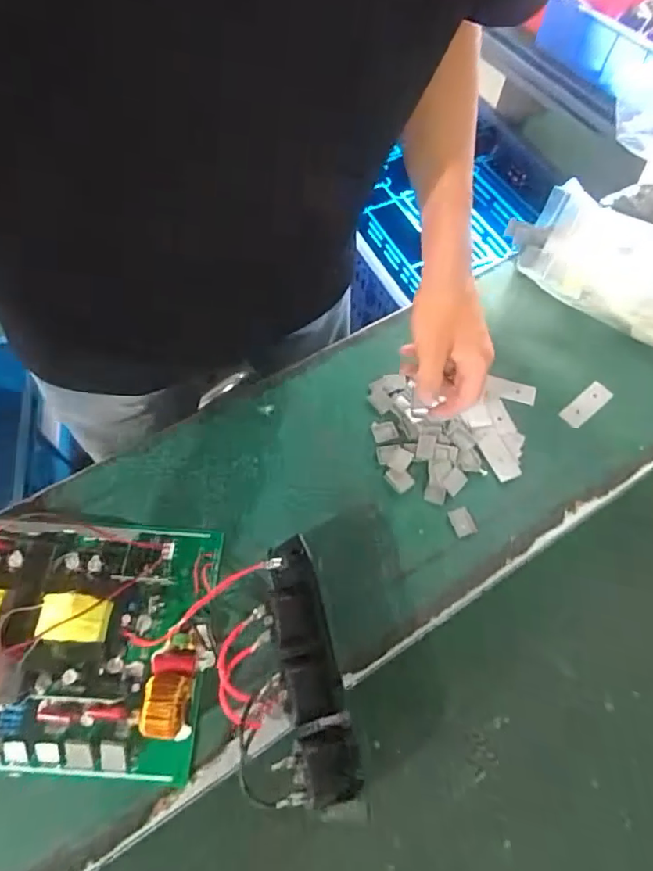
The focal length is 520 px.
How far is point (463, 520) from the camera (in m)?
0.474
